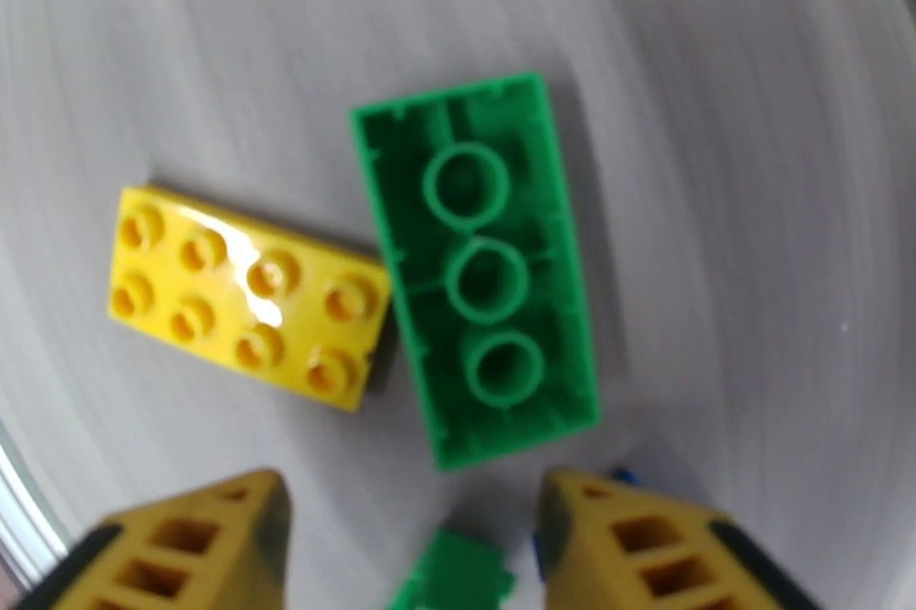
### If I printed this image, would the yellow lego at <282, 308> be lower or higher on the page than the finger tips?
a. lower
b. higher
b.

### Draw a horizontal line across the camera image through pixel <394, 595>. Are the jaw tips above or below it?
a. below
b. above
b.

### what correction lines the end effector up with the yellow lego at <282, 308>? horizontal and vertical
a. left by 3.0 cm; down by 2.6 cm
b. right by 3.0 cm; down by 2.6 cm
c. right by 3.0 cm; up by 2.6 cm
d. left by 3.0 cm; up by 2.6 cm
d.

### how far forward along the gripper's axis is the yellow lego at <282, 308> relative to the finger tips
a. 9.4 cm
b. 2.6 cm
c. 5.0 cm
b.

